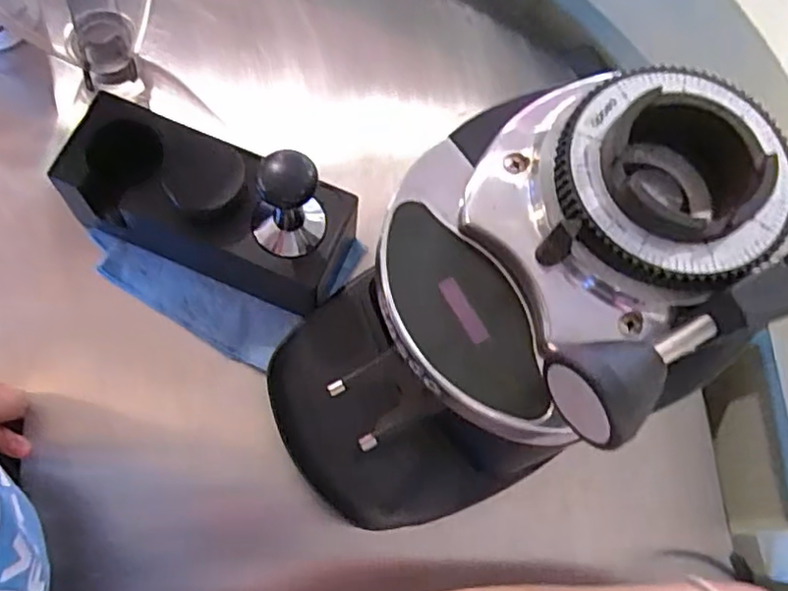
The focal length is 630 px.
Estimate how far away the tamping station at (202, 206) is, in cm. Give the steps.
Edge pixels: (64, 143), (345, 260)
Real size ≈ 25.0 cm
Size in the image = √((345 - 64)² + (260 - 143)²) = 304 px
Depth = focal length × real size / size in the image = 630 × 25.0 / 304 = 51.8 cm
